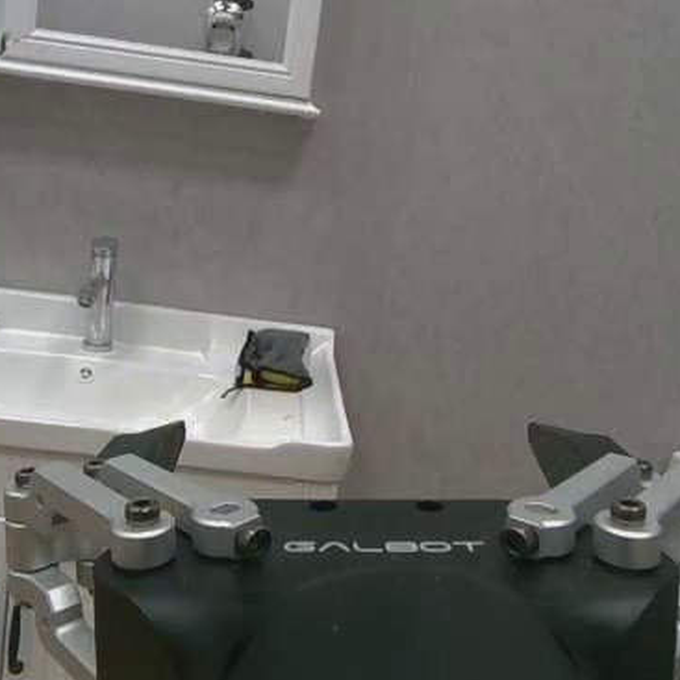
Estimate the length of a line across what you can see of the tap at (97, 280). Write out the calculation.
Physical span ≈ 19.6 cm
Edge pixels: (93, 351), (100, 238)
Apparent span = √((100 - 93)² + (351 - 238)²) = 113 px
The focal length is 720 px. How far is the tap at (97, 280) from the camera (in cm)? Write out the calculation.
Distance = focal length · physical span / apparent span = 720 · 19.6 / 113 = 124.9 cm
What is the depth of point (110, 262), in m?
1.19
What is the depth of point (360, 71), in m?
1.24
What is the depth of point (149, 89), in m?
1.11
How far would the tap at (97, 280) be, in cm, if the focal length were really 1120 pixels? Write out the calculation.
Distance = focal length · physical span / apparent span = 1120 · 19.6 / 113 = 194.3 cm
